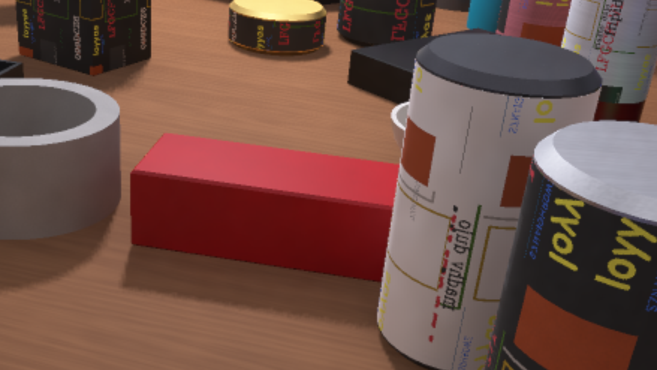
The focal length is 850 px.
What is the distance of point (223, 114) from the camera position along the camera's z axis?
58.4 centimetres

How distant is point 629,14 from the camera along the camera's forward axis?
53.1cm

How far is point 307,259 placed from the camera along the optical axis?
39.6 centimetres

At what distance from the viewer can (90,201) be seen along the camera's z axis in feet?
1.36

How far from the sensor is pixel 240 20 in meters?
0.72

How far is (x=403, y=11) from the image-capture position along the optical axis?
0.76 m

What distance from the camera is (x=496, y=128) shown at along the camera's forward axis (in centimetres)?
28.9

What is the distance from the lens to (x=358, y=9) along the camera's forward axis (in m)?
0.76

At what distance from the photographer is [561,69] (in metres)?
0.30
